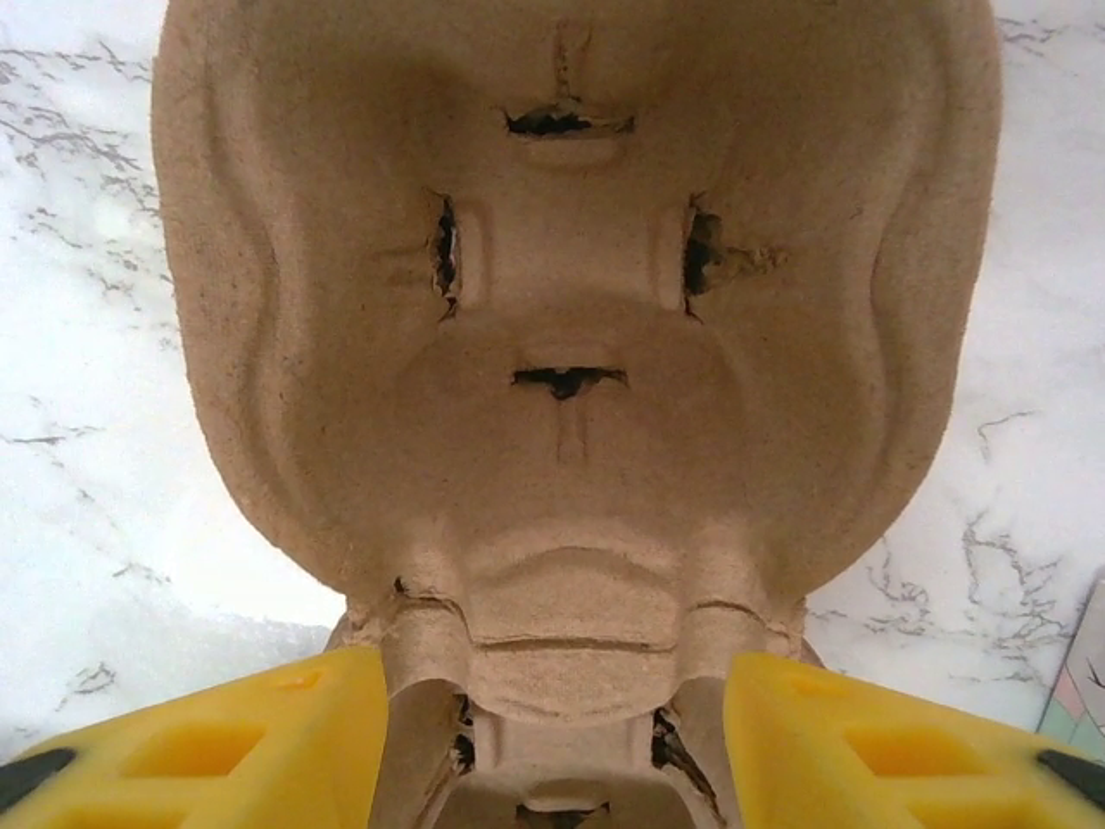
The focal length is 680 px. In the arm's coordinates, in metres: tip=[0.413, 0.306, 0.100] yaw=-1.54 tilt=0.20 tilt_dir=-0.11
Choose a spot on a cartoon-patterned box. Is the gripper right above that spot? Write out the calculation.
Cartoon-patterned box: pixel (1073, 721)
Going straight down, the gripper lands at: (554, 644)
Gap right in the picture ≈ 0.156 m
Gap up in the picture ≈ -0.076 m
Picture right, in the arm's axes = (cos(yaw), sin(yaw)) = (cos(-1.54), sin(-1.54)) = (0.031, -1.000)
Picture up, in the arm's axes = (-sin(yaw), cos(yaw)) = (1.000, 0.031)
Move = gap right × picture right + gap up × picture up = 0.156 × (0.031, -1.000) + (-0.076) × (1.000, 0.031) = (-0.071, -0.158) m
New position = tip + move = (0.413, 0.306) + (-0.071, -0.158) = (0.342, 0.148) m
Distance to move = √((-0.071)² + (-0.158)²) = 0.173 m
Lined up (within 0.02 m)? 0.173 ≥ 0.02, so no
